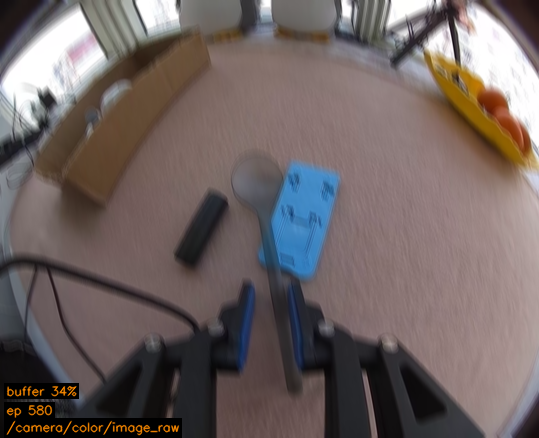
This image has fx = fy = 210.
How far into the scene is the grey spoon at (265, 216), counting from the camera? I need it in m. approx. 0.138 m
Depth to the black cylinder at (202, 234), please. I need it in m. approx. 0.129 m
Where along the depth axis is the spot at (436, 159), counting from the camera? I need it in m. approx. 0.149 m
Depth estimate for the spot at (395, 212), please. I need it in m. approx. 0.136 m
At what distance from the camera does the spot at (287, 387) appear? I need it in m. approx. 0.107 m
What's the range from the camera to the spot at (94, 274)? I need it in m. approx. 0.138 m
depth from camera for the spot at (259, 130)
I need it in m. approx. 0.167 m
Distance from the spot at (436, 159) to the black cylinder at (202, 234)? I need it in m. approx. 0.224 m
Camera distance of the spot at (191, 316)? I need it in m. approx. 0.125 m
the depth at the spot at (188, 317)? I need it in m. approx. 0.123 m
